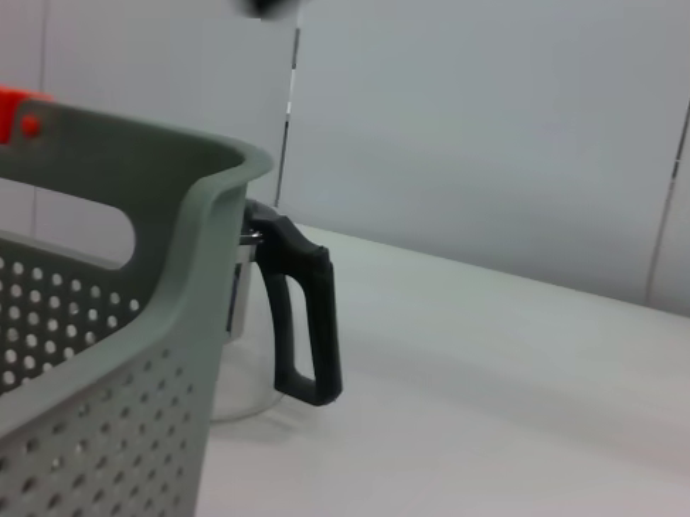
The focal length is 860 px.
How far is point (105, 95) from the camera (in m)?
0.612
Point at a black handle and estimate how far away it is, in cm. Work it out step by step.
Pixel: (286, 255)
Edges: (285, 217), (317, 405)
Size in the image = sqrt((317 - 285)^2 + (405 - 217)^2) = 191 px
Actual size: about 11.1 cm
Depth = focal length * actual size / size in the image = 860 * 11.1 / 191 = 50.0 cm
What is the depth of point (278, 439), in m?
0.499
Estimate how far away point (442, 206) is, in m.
0.883
